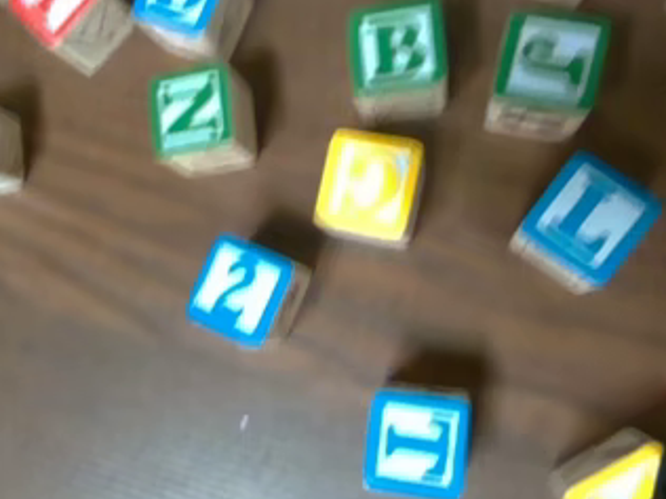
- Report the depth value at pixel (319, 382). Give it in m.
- Relative to the camera, pixel (319, 382) sits at a depth of 0.249 m.
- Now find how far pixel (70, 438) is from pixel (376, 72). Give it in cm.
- Straight-line distance, pixel (376, 72) to pixel (70, 438): 18.1 cm.
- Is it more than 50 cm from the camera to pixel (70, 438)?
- No
